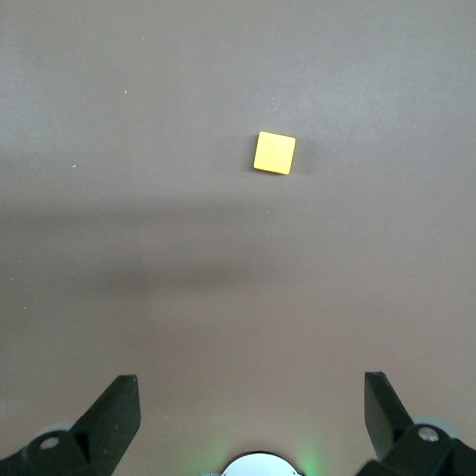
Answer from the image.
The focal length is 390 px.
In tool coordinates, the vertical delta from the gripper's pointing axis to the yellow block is 13 centimetres up.
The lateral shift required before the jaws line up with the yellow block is 1 centimetre right.
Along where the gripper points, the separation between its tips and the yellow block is 38 centimetres.
